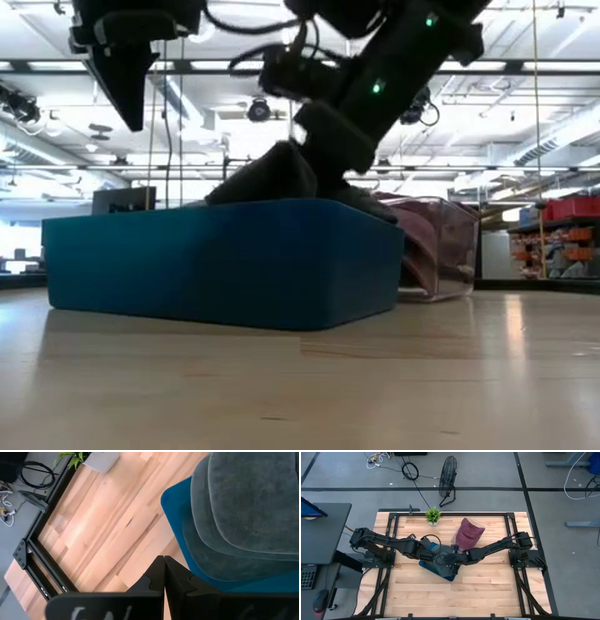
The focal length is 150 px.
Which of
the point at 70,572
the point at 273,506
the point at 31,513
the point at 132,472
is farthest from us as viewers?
the point at 31,513

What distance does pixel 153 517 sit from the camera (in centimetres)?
29.8

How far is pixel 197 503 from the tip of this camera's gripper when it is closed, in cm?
10.7

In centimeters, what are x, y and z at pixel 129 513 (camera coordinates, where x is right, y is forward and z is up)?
(-4.5, 31.8, 5.0)

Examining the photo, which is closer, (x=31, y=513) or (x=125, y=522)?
(x=125, y=522)

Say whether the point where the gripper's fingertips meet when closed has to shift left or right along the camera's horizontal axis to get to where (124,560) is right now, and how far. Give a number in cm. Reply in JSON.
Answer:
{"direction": "left", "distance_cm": 6.4}

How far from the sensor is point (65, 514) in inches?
15.08

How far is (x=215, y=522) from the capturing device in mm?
175

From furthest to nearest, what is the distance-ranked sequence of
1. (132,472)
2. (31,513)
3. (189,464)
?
(31,513) > (132,472) > (189,464)

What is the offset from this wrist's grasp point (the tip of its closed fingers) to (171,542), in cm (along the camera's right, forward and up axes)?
(2.9, 17.4, 0.9)

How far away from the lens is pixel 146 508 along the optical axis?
305mm

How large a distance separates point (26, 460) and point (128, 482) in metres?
2.215

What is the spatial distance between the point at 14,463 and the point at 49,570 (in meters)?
2.150

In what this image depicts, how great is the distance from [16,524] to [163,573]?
8.005 feet

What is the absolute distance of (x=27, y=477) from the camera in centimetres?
173.3

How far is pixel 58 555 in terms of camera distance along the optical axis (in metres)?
0.387

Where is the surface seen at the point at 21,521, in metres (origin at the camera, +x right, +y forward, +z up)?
(-1.563, 1.813, 0.195)

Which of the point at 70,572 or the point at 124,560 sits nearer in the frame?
the point at 124,560

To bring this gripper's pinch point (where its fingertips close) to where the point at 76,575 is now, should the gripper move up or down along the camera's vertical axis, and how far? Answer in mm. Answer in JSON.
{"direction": "down", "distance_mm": 73}

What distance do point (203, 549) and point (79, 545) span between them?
28.6cm

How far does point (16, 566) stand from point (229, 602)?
0.571m

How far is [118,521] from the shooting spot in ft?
1.072

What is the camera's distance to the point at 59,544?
0.388 meters

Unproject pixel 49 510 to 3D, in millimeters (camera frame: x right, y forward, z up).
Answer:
(-264, 390, 71)

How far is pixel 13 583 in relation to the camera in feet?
1.440

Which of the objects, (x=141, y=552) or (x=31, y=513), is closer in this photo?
(x=141, y=552)

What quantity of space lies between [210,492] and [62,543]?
36.7 centimetres
